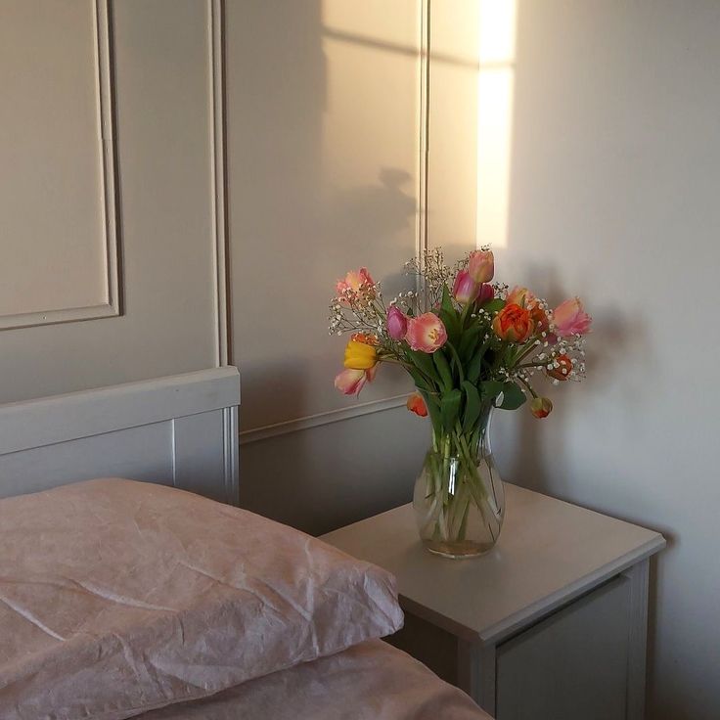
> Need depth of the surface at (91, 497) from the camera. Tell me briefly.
From the viewpoint of this photo, the surface at (91, 497) is 196.9 cm away.
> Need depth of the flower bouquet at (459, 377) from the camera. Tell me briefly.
From the viewpoint of this photo, the flower bouquet at (459, 377) is 233.4 cm away.
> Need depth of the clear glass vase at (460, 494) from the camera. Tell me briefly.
From the viewpoint of this photo, the clear glass vase at (460, 494) is 235.8 cm away.
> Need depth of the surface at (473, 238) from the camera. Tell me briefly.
From the viewpoint of this photo, the surface at (473, 238) is 282.6 cm away.
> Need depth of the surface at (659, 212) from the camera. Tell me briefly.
From the viewpoint of this photo, the surface at (659, 212) is 251.0 cm away.
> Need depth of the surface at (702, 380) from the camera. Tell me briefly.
From the viewpoint of this photo, the surface at (702, 380) is 250.2 cm away.
